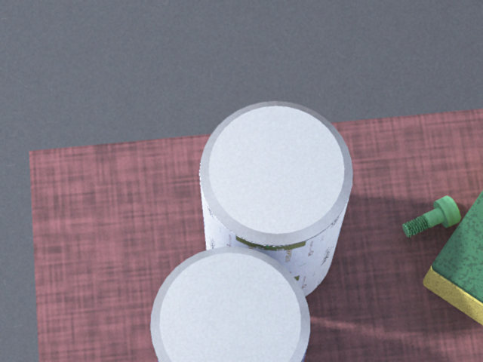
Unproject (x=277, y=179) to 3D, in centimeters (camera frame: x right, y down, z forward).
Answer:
(1.5, -0.1, 51.6)

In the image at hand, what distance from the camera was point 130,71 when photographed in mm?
1500

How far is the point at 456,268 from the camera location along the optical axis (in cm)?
59.0

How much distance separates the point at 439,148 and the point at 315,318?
116 mm

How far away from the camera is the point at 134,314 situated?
621 mm

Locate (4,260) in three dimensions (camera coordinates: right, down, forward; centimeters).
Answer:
(-27.9, 9.3, 142.0)

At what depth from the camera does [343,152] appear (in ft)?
1.709

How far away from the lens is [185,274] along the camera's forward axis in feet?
1.647

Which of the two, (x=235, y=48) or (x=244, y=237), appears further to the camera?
(x=235, y=48)

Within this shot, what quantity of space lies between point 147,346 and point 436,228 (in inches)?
6.42

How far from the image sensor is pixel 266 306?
0.498 meters

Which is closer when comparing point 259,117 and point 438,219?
point 259,117

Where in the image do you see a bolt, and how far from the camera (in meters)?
(434,217), 0.626 meters

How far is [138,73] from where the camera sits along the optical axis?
1499mm

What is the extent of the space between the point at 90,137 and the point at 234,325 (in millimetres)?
999

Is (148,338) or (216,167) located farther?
(148,338)

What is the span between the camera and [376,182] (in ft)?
2.114

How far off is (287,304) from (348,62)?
1.031 meters
